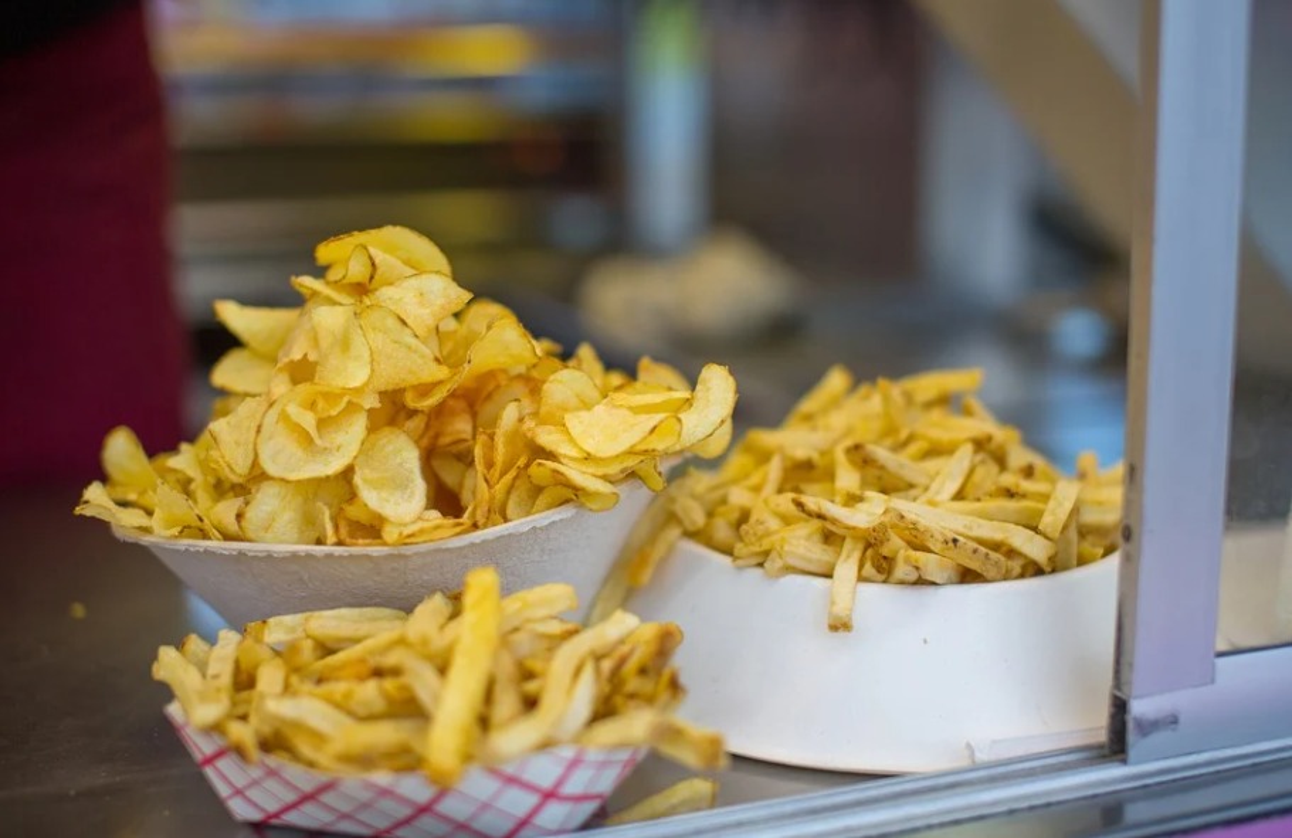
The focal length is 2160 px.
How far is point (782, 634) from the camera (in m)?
0.88
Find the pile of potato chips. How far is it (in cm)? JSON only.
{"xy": [406, 414], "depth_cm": 85.8}
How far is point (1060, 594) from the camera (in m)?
0.88
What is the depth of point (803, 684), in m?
0.87
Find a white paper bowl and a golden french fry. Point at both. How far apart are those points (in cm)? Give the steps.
White paper bowl: at (407, 566), depth ≈ 81.7 cm
Golden french fry: at (465, 678), depth ≈ 71.7 cm
Offset across the image ≈ 4.3 cm
Depth offset = 81.7 − 71.7 = 10.0 cm
Distance = √(offset across the image² + depth offset²) = √(4.3² + 10.0²) = 10.9 cm
